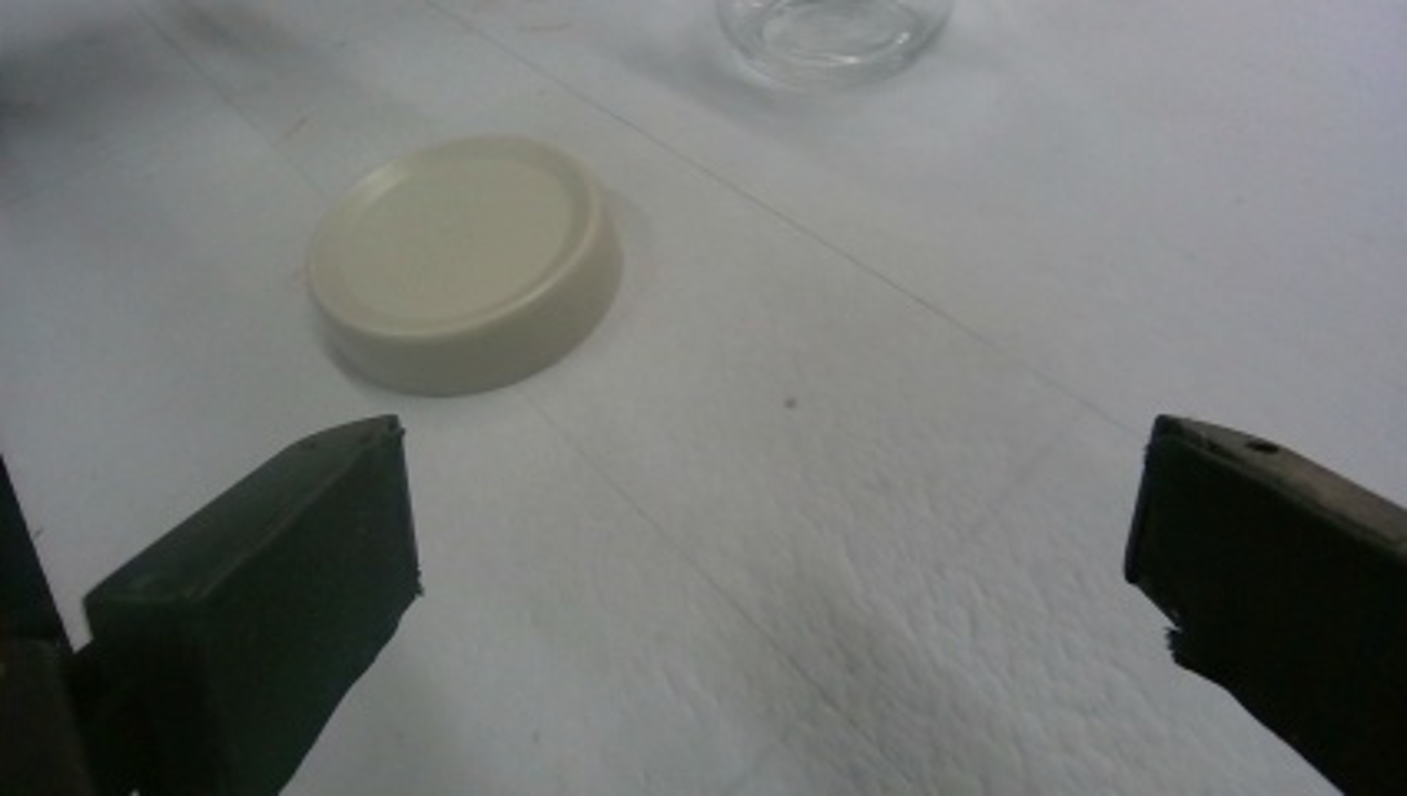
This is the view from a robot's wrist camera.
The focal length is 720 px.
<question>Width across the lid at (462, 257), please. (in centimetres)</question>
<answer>7.6 centimetres</answer>
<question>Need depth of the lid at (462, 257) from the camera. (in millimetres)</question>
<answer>188 millimetres</answer>
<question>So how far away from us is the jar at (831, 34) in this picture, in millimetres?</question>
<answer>270 millimetres</answer>
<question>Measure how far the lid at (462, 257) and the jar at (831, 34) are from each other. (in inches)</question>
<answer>6.7 inches</answer>
